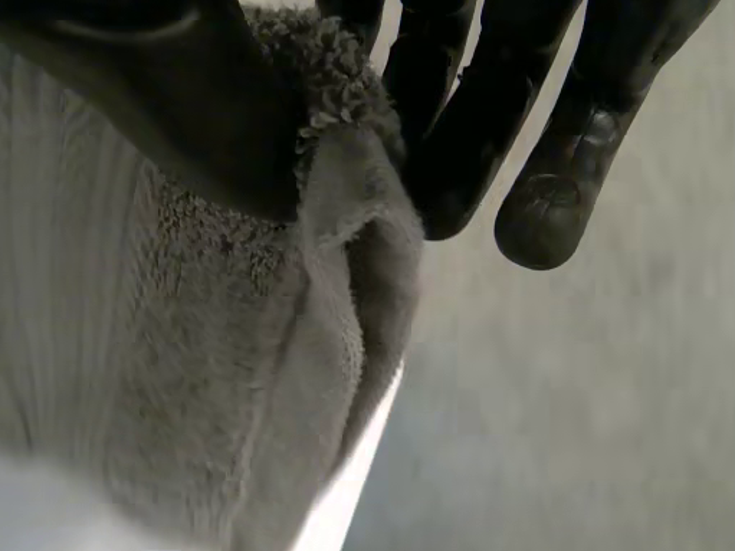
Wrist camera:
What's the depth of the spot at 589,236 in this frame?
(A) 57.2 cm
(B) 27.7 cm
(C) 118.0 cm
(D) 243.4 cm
(A)
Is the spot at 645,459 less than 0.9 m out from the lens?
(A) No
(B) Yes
(B)
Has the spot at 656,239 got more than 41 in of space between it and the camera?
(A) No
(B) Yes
(A)
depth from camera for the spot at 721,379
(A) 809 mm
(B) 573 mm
(B)
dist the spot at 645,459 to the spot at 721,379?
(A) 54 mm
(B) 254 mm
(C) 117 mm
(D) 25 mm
(C)
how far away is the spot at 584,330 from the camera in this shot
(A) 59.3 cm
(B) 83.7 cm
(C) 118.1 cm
(A)
